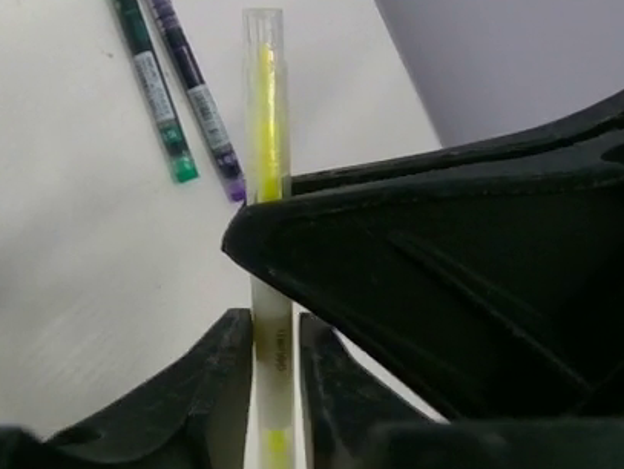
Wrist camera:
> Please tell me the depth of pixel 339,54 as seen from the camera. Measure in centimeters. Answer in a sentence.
The z-distance from the camera to pixel 339,54 is 38.0 centimetres.
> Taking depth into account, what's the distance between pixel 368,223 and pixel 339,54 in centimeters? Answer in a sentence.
Pixel 368,223 and pixel 339,54 sit about 28.3 centimetres from each other.
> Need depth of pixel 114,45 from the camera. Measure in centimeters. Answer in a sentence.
Along the camera's viewing axis, pixel 114,45 is 25.5 centimetres out.
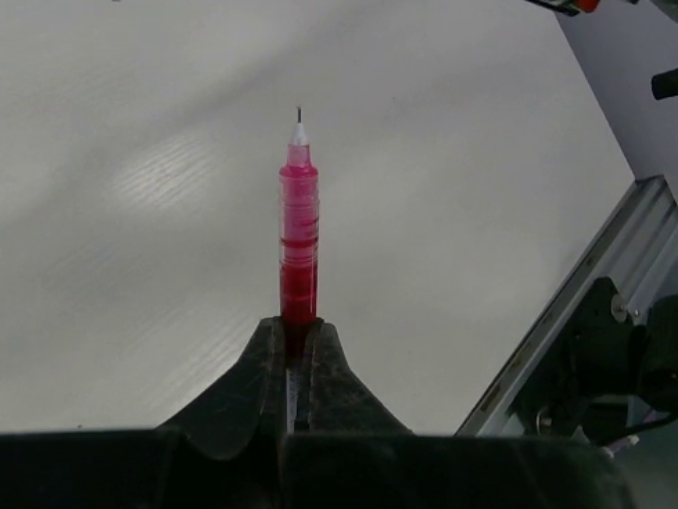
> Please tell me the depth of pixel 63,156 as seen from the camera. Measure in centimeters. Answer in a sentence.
The z-distance from the camera to pixel 63,156 is 29.2 centimetres.
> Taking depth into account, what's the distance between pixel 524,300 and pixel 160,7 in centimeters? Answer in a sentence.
Pixel 524,300 and pixel 160,7 sit about 38.1 centimetres from each other.
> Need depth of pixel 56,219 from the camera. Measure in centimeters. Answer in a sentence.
Along the camera's viewing axis, pixel 56,219 is 28.4 centimetres out.
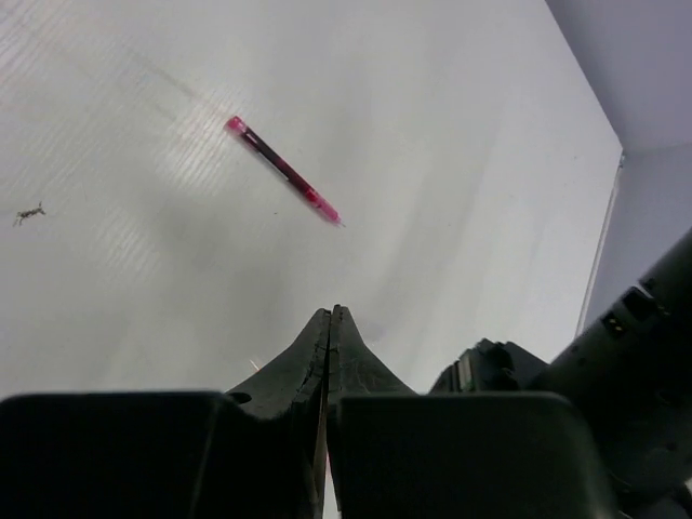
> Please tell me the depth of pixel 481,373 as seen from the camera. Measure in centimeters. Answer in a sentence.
The z-distance from the camera to pixel 481,373 is 17.5 centimetres.
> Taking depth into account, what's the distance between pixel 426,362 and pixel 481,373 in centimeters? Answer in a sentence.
Pixel 426,362 and pixel 481,373 sit about 25.7 centimetres from each other.
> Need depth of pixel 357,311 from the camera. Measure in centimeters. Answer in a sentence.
Along the camera's viewing axis, pixel 357,311 is 37.2 centimetres out.
